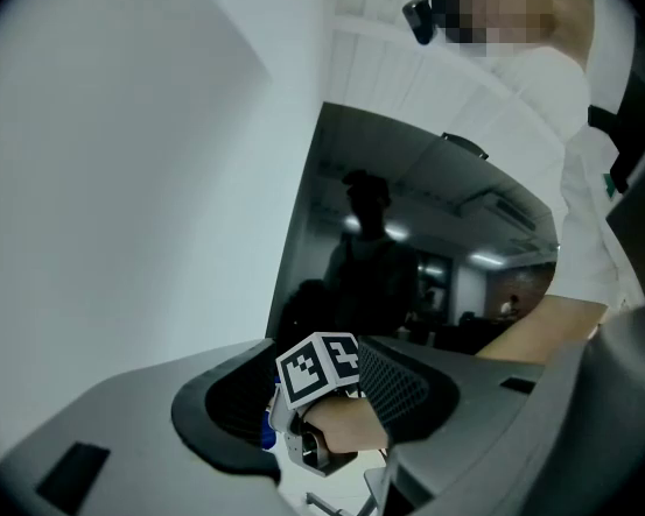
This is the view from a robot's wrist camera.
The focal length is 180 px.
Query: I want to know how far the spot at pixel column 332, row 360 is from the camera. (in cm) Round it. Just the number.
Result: 17
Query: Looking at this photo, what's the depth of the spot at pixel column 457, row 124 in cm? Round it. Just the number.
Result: 121
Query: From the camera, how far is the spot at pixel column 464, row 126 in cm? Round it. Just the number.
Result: 120
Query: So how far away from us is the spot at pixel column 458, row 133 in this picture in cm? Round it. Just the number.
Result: 130
